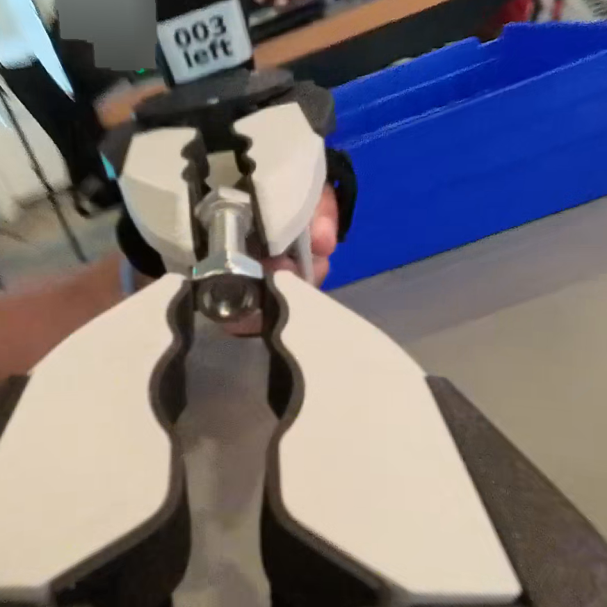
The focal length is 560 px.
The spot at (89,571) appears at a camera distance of 6.0cm.
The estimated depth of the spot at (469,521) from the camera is 7.3cm.
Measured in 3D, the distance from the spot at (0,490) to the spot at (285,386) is 4.8cm.
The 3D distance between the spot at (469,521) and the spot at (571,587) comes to 1.2cm.
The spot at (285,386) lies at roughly 9.7cm from the camera.
